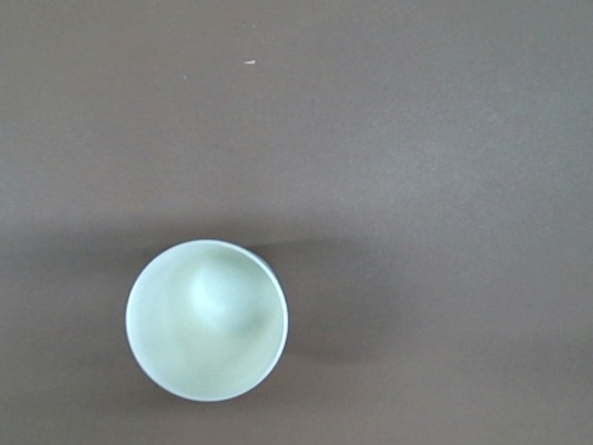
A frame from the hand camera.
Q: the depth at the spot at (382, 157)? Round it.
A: 32cm
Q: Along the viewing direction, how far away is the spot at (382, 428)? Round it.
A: 33cm
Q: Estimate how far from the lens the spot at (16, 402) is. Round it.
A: 34cm
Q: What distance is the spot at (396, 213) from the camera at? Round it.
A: 32cm
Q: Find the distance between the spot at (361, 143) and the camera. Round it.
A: 32cm
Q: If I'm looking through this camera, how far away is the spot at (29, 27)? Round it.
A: 33cm
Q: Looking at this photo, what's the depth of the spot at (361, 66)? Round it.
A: 32cm
